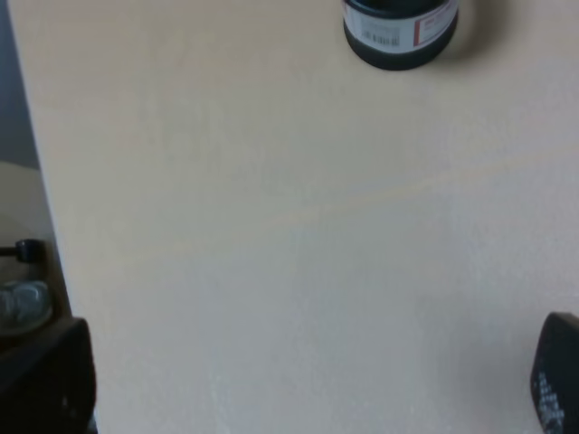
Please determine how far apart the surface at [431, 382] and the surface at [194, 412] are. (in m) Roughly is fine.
0.17

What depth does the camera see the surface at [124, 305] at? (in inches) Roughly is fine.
17

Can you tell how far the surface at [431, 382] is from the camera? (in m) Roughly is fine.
0.38

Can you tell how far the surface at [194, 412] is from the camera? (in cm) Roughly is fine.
40

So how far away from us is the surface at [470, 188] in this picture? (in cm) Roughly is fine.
39

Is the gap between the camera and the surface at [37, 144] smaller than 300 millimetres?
no

